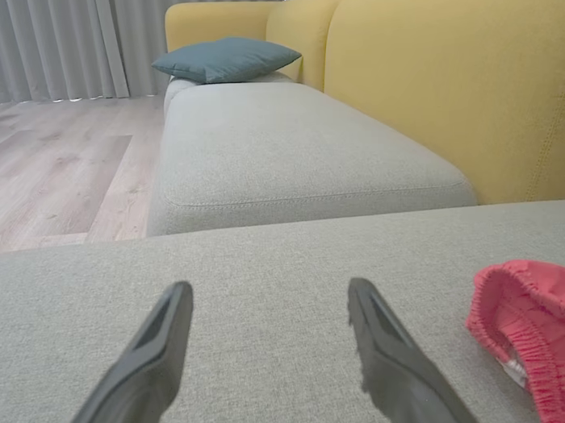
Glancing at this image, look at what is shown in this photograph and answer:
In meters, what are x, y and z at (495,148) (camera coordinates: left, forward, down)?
(-0.368, 0.708, -0.108)

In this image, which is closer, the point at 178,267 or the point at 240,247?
the point at 178,267

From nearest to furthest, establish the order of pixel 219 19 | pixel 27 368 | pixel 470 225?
pixel 27 368
pixel 470 225
pixel 219 19

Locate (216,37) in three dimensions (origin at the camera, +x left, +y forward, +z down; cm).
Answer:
(42.6, 264.9, -111.5)

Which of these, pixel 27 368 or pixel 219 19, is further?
pixel 219 19

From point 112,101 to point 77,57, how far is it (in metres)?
0.466

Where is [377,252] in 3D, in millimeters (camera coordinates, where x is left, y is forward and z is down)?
(-89, 374, 39)

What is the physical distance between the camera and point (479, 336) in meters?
0.234

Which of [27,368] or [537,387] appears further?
[27,368]

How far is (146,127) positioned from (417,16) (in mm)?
1890

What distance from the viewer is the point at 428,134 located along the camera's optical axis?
0.898m

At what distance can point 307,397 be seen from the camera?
0.221 meters

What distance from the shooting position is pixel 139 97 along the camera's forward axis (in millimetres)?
3430

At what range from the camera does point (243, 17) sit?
2635 millimetres

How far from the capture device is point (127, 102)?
3.200 m

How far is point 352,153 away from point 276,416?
57.1 cm

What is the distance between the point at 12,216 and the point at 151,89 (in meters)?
2.466

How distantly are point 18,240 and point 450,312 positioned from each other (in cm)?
126.4

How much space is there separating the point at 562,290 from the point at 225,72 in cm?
153.5

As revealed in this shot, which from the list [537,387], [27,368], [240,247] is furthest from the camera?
[240,247]

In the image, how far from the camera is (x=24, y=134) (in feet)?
7.679

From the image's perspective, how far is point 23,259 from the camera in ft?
1.270

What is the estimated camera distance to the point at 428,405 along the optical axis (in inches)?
2.58
